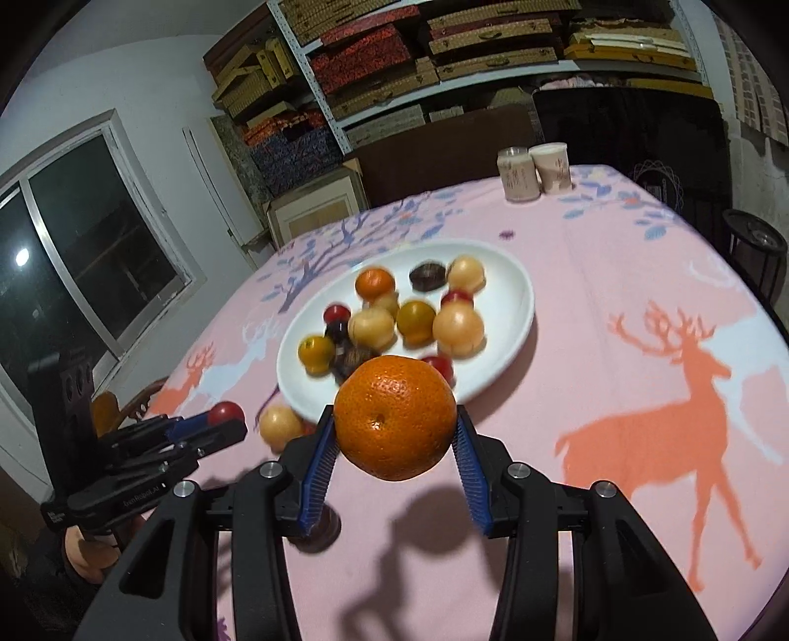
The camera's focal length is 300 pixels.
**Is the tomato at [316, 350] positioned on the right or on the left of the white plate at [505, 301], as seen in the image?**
Left

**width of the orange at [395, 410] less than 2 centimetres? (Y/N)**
N

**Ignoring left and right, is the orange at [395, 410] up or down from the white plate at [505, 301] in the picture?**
Down

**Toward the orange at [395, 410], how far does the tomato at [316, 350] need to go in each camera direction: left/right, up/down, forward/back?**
7.5 centimetres right, 1.2 centimetres down, 17.8 centimetres back

